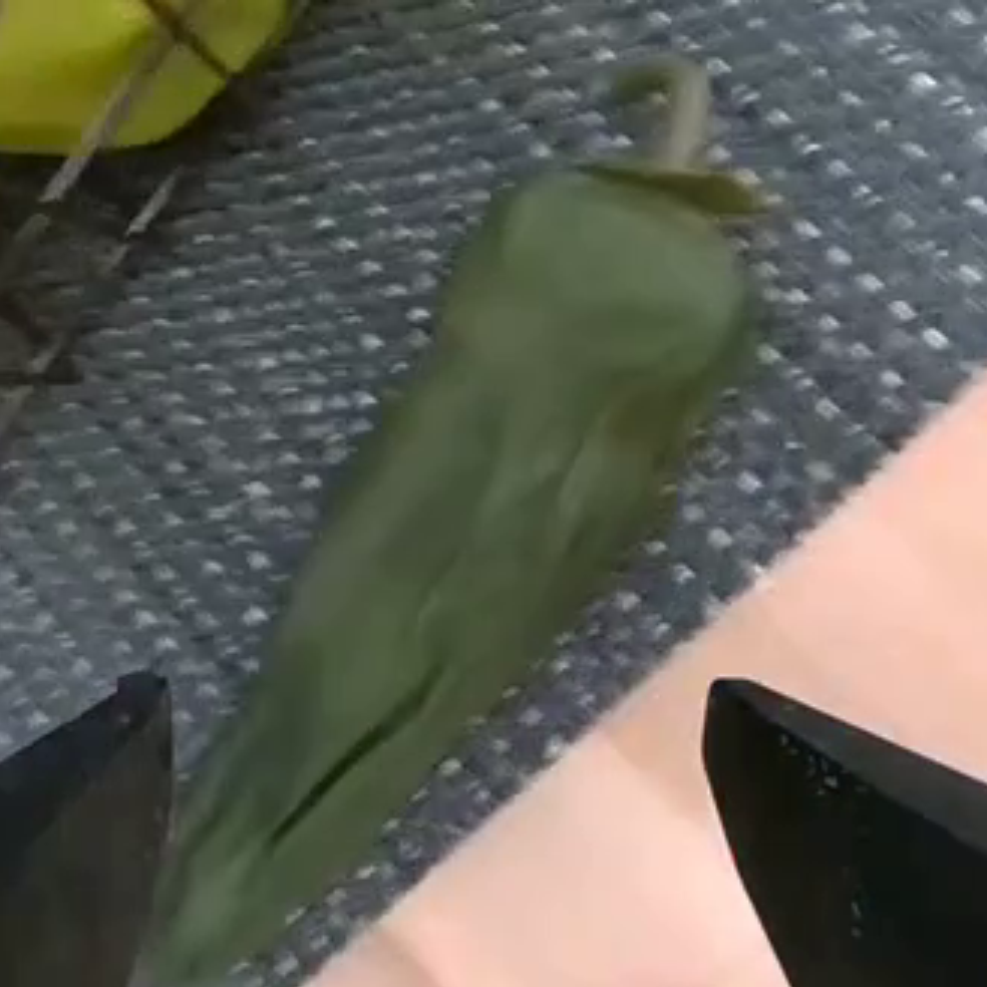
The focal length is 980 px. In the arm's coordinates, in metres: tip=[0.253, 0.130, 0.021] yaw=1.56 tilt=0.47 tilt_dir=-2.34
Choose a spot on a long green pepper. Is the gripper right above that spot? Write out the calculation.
Long green pepper: at (495, 452)
Where the gripper would land: (474, 695)
Error right in the picture ~ 0.003 m
Error up in the picture ~ 0.029 m
Picture right, in the arm's axes = (cos(yaw), sin(yaw)) = (cos(1.56), sin(1.56)) = (0.011, 1.000)
Picture up, in the arm's axes = (-sin(yaw), cos(yaw)) = (-1.000, 0.011)
Move = error right * picture right + error up * picture up = 0.003 * (0.011, 1.000) + 0.029 * (-1.000, 0.011) = (-0.029, 0.003) m
Target = tip + move = (0.253, 0.130) + (-0.029, 0.003) = (0.224, 0.133) m
Distance to move = sqrt((-0.029)**2 + 0.003**2) = 0.029 m
Lined up (within 0.02 m)? 0.029 >= 0.02, so no
